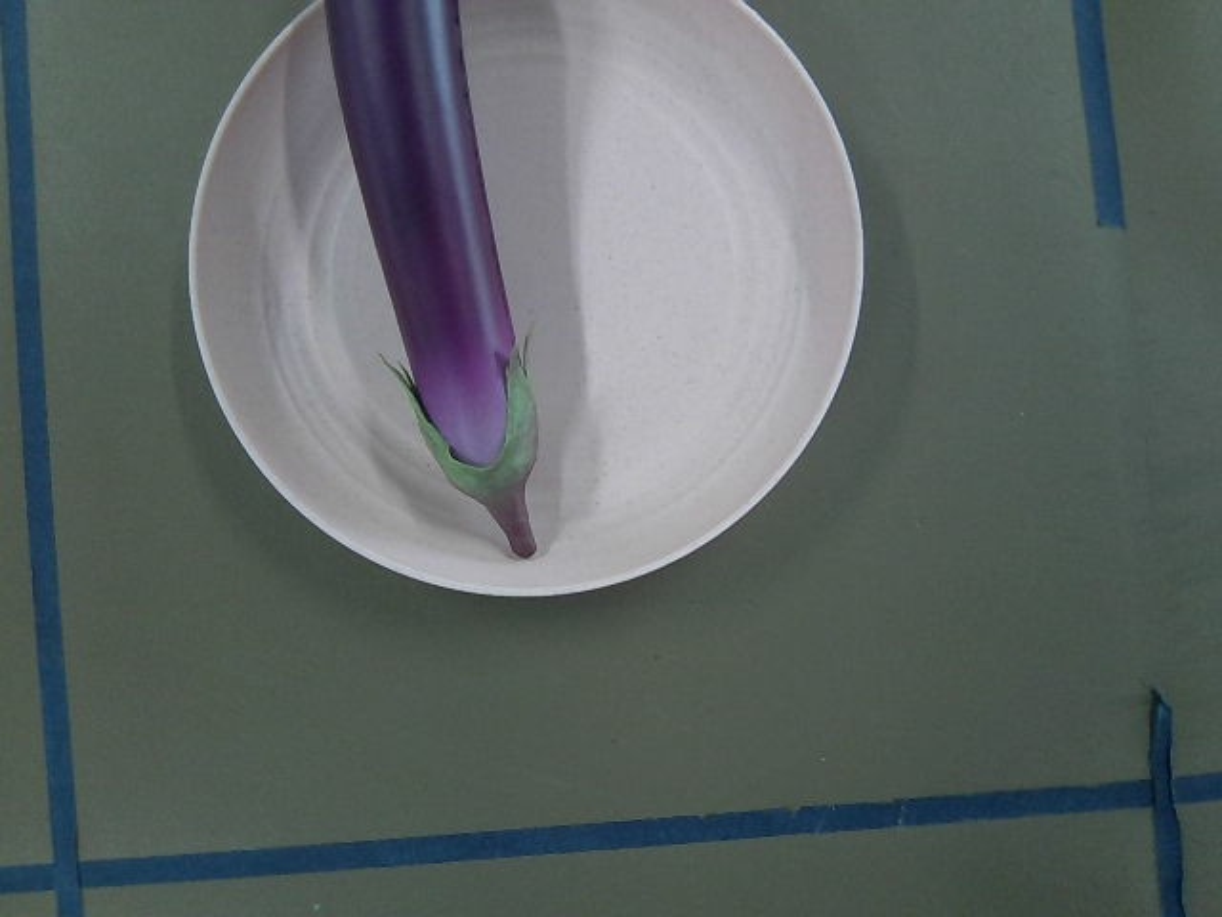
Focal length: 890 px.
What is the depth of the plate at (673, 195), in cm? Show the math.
Physical size ≈ 22.5 cm
Opposite edges: (191, 298), (858, 298)
Size in pixels = 858 - 191 = 667 px
Distance = focal length · physical size / size in pixels = 890 · 22.5 / 667 = 30.0 cm
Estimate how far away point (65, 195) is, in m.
0.333
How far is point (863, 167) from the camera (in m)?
0.327
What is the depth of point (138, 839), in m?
0.326
